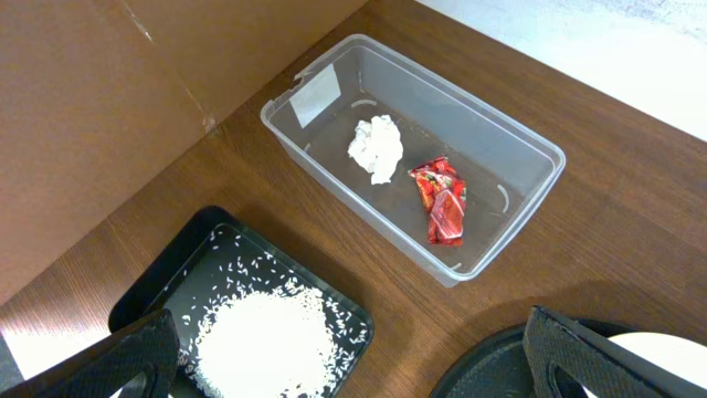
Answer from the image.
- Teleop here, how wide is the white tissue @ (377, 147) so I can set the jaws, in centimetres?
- 7.3 centimetres
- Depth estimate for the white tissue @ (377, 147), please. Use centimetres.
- 48.3 centimetres
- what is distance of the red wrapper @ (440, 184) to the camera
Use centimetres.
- 44.1 centimetres
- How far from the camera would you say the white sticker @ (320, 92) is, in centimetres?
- 50.7 centimetres
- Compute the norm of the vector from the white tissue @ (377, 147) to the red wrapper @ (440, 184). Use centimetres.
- 10.0 centimetres
